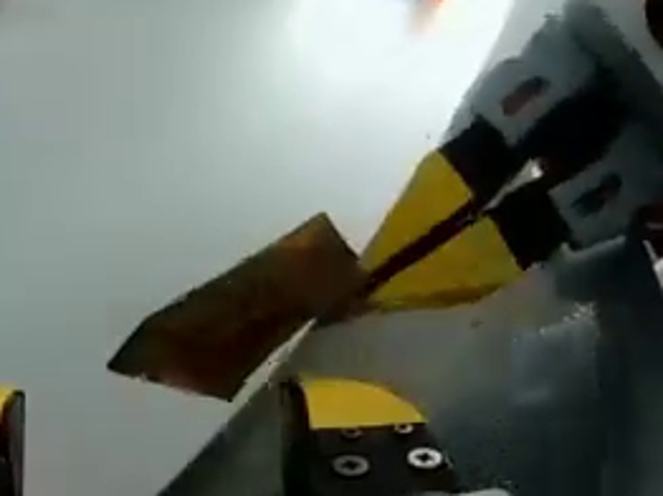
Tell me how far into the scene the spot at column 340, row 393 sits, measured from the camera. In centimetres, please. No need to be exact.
12 cm.
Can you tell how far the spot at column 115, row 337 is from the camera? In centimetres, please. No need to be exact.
23 cm.
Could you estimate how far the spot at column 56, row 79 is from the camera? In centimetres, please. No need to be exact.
30 cm.
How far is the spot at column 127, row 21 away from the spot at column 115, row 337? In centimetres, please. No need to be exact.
28 cm.
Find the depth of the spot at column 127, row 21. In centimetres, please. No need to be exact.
38 cm.
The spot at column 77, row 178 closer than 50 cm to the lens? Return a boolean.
True
